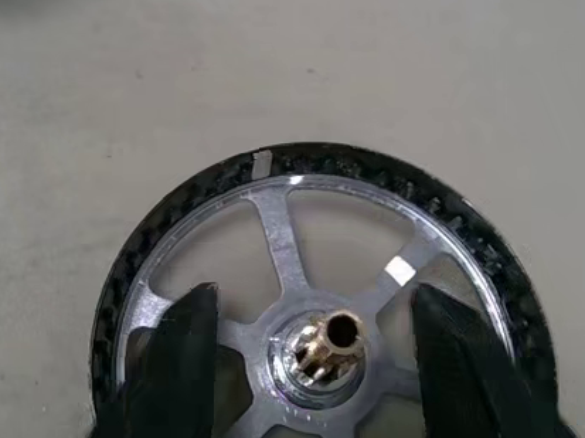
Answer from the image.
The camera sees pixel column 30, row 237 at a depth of 0.118 metres.
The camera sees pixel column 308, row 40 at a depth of 0.163 metres.
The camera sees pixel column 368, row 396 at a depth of 0.100 metres.
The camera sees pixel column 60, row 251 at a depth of 0.118 metres.
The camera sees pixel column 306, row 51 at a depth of 0.161 metres.
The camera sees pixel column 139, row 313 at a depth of 0.098 metres.
